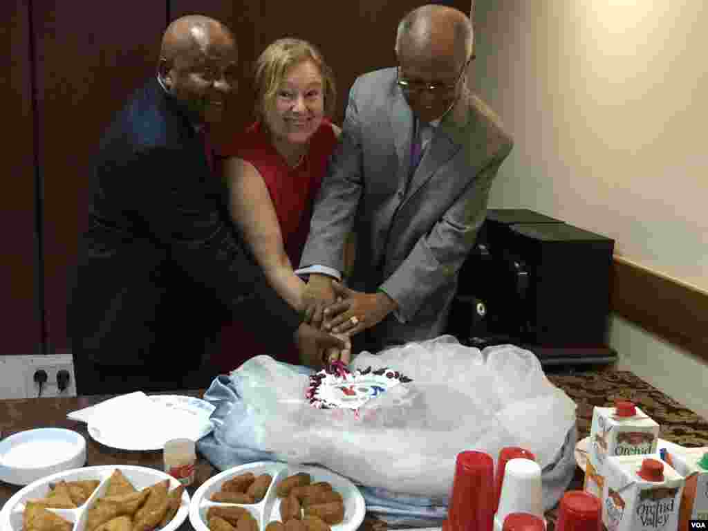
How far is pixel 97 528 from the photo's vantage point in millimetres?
1086

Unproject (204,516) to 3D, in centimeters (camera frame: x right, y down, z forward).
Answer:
(-24, 41, 114)

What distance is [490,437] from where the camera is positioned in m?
1.27

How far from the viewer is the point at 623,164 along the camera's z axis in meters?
2.07

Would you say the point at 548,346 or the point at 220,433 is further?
the point at 548,346

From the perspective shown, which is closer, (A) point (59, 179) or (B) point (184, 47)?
(B) point (184, 47)

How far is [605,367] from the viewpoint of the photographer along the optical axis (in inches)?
81.7

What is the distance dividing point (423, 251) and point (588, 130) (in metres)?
0.76

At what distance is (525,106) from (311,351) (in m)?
1.49

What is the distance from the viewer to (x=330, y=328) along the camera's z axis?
1836 mm

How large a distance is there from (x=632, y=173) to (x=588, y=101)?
0.35 m

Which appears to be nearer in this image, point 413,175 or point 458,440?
point 458,440

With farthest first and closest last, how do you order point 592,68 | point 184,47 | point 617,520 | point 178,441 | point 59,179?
1. point 59,179
2. point 592,68
3. point 184,47
4. point 178,441
5. point 617,520

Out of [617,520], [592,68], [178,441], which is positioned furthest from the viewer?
[592,68]

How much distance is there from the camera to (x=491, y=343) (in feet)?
6.75

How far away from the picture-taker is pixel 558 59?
8.09 feet

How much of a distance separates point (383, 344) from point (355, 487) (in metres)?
0.90

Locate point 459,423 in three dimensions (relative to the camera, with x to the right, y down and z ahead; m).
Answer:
(0.20, 0.30, 1.33)

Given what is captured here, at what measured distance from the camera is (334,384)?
1512 millimetres

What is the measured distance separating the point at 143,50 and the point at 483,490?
7.18 feet

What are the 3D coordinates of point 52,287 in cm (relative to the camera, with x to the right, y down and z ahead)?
(-119, 9, 277)

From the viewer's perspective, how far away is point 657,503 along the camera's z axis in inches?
39.7

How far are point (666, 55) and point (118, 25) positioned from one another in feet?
6.20
